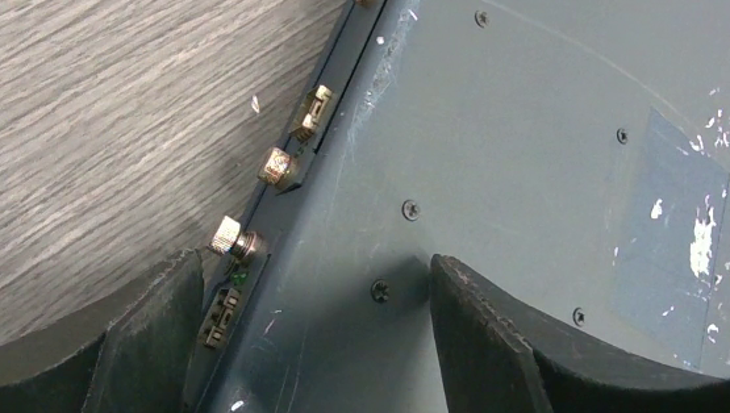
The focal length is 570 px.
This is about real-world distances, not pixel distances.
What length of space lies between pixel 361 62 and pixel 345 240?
0.050 meters

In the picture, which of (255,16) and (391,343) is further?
(255,16)

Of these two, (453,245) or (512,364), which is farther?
(453,245)

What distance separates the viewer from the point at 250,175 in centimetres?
17.8

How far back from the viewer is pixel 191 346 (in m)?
0.133

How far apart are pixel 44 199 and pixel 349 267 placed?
85 mm

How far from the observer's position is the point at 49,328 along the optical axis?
88 mm

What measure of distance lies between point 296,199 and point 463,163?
0.052 meters

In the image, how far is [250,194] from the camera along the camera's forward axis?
0.575ft

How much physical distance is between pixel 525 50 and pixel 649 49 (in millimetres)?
65

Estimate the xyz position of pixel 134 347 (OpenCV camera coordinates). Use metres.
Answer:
(-0.039, 0.024, 0.094)

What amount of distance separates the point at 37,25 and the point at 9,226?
0.188 feet

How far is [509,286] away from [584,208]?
0.042 meters

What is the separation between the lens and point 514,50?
18.4 cm

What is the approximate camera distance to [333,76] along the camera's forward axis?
0.168 m

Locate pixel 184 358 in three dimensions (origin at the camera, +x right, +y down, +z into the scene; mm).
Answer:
(-41, 35, 127)

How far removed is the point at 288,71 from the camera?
0.189 meters

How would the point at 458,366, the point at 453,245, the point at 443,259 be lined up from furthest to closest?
1. the point at 453,245
2. the point at 443,259
3. the point at 458,366

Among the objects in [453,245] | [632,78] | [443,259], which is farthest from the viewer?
[632,78]

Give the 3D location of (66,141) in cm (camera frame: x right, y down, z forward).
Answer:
(-8.3, -1.8, 15.2)

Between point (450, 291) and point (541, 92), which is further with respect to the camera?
point (541, 92)

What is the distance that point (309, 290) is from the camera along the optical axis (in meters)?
0.139

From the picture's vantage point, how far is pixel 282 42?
7.48 inches
